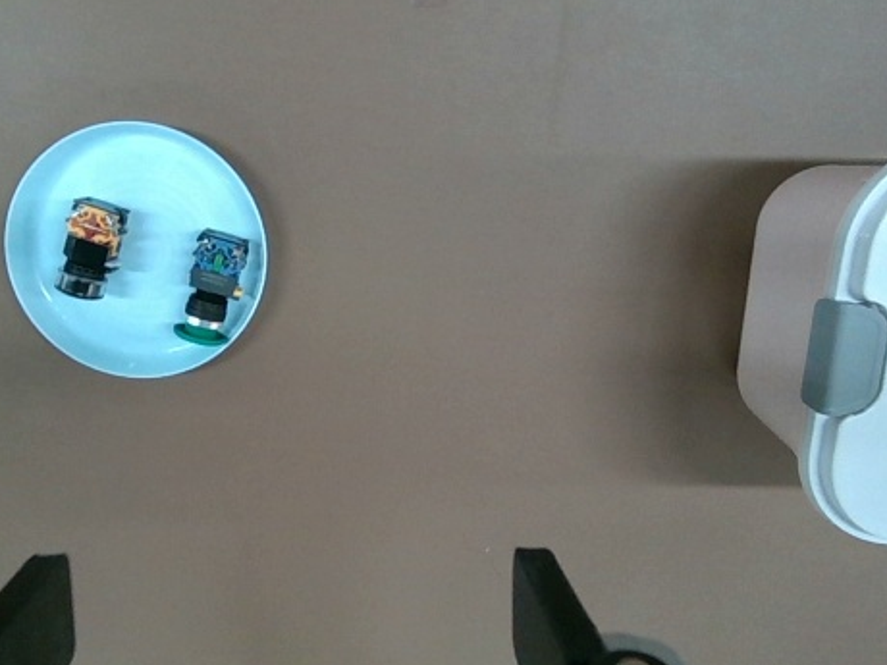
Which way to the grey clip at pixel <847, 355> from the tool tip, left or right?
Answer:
right
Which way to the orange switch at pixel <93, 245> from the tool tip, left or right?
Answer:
left
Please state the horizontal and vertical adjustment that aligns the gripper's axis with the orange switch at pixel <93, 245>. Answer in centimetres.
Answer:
16.4 left; 5.9 up
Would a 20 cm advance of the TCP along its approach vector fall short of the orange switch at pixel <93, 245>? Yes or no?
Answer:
yes
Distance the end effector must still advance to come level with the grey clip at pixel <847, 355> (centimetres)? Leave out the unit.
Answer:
24.5
